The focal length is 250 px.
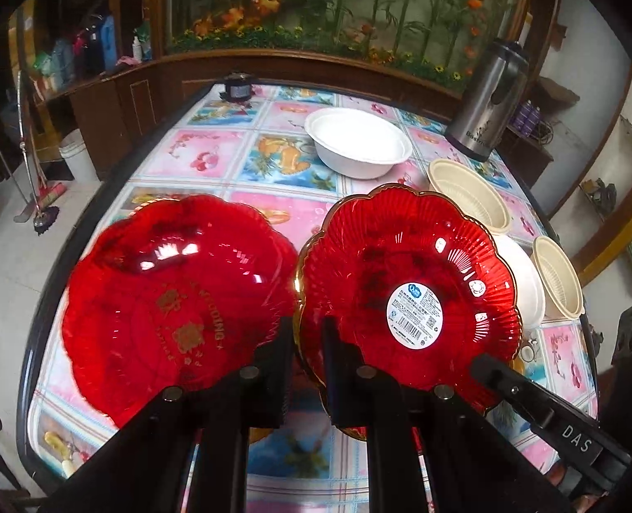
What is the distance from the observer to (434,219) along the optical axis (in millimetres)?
167

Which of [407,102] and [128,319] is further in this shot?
[407,102]

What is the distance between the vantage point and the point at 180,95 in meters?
1.023

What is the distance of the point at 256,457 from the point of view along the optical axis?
0.136 m

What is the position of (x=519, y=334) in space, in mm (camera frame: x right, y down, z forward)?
(141, 53, 128)

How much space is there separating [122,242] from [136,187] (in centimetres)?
12.9

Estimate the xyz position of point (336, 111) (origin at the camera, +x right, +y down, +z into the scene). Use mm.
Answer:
(33, -224, 347)

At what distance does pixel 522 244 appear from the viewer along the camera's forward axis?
1.098ft

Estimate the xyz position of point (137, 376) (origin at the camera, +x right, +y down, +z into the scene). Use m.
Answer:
(-0.141, 0.096, 0.150)

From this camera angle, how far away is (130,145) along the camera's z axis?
1072 mm

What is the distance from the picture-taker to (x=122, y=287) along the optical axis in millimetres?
181

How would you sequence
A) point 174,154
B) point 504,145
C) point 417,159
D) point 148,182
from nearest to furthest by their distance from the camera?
point 148,182 < point 174,154 < point 417,159 < point 504,145

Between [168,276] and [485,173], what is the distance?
0.600 m

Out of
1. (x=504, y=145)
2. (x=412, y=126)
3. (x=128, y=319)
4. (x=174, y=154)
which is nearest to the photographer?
(x=128, y=319)

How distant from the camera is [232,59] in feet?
2.952

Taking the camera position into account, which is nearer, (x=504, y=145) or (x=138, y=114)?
(x=138, y=114)

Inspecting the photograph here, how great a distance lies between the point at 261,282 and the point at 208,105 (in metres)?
0.426

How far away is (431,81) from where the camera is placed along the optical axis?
1002 mm

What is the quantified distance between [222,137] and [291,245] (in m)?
0.267

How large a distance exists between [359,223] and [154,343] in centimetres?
18.3

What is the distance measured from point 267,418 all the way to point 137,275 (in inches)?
7.92

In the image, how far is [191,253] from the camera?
219mm

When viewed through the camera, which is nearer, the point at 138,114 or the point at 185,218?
the point at 185,218
